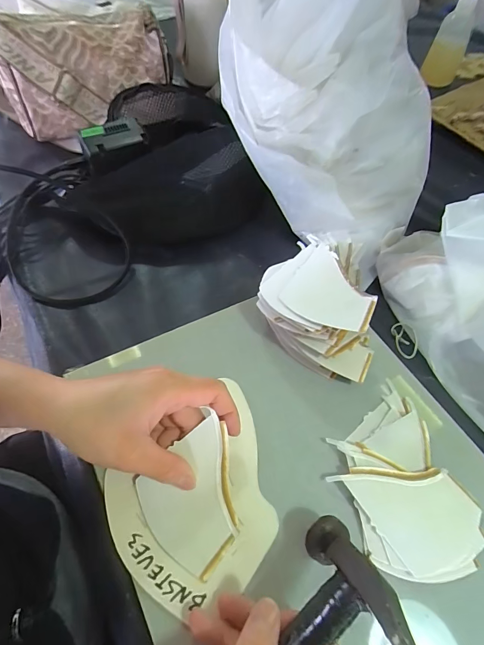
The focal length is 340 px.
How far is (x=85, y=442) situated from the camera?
0.692 ft

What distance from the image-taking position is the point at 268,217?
43.6 cm

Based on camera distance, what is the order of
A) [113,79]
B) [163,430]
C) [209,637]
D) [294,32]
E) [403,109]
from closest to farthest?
[209,637]
[163,430]
[294,32]
[403,109]
[113,79]

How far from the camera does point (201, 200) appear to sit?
41.6 cm

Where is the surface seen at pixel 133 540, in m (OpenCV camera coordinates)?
(-0.076, 0.153, 0.230)

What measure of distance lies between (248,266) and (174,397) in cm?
23.1

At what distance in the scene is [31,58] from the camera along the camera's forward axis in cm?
43.7

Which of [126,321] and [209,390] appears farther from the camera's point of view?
[126,321]

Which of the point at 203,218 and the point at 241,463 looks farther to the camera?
the point at 203,218

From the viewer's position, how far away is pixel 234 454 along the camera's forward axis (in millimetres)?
268

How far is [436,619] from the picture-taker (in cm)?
22.1

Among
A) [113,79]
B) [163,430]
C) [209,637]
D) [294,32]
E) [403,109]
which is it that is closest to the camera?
[209,637]

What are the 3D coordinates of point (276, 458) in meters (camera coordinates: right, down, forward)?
(0.028, 0.112, 0.272)

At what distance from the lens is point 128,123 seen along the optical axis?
41.5 centimetres

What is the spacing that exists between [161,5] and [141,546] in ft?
3.28

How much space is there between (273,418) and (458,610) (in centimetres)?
17.9

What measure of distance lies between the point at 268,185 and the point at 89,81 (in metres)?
0.30

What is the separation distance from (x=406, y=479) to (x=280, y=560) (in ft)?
0.37

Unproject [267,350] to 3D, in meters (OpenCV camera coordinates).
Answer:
(0.024, 0.028, 0.328)

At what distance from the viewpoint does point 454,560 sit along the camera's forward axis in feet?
0.77

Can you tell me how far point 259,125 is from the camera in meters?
0.38

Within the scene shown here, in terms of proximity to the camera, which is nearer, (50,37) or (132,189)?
(132,189)

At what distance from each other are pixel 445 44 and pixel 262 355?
28.82 inches
